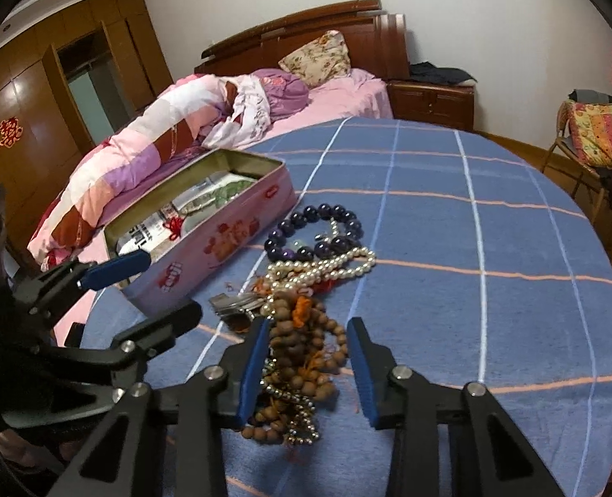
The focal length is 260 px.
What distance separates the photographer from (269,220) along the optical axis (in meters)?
0.25

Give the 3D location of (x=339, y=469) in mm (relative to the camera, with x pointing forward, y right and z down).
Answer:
(95, 18, 113)

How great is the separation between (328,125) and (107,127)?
372.3 cm

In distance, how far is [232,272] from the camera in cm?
21.9

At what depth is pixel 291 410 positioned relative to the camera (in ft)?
0.39

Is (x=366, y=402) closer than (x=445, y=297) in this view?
Yes

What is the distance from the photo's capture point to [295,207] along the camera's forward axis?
0.880 feet

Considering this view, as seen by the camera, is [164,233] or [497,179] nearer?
[497,179]

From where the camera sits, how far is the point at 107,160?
2.326 ft

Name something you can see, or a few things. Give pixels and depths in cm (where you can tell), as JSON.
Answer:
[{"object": "patterned cushion", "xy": [596, 137]}, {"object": "blue checked cloth", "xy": [437, 245], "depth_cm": 18.7}, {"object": "pearl strand", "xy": [324, 266]}, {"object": "open pink tin", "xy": [228, 241], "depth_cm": 22.7}, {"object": "purple bead bracelet", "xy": [324, 212]}, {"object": "wooden nightstand", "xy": [433, 95], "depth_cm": 114.7}]

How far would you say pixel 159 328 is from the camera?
108mm

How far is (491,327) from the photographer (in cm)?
12.9

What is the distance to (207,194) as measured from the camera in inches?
12.34

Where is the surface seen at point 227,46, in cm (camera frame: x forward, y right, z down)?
(168.6, -68.9, -181.8)

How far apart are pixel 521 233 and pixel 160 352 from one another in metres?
0.28

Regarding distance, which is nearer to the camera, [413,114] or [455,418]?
[455,418]

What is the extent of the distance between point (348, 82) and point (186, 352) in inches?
60.10

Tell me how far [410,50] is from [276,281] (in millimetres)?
1938
